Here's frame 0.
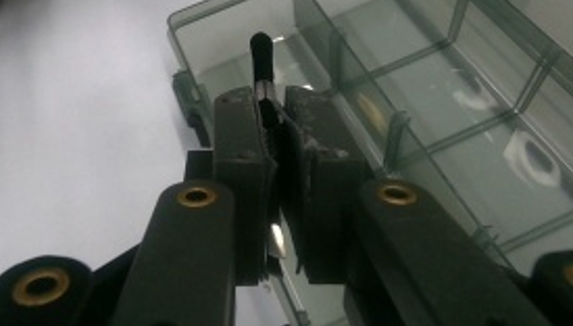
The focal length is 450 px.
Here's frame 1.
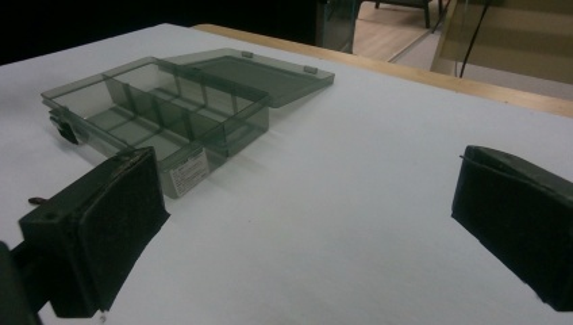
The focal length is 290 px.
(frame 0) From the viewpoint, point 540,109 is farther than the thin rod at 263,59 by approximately 7.3 cm.
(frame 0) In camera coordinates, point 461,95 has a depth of 21.8 cm.
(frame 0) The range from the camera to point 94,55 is 25.6 cm.
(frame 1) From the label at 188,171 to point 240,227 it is 6.3 cm.
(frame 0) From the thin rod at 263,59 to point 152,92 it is 12.9 cm.
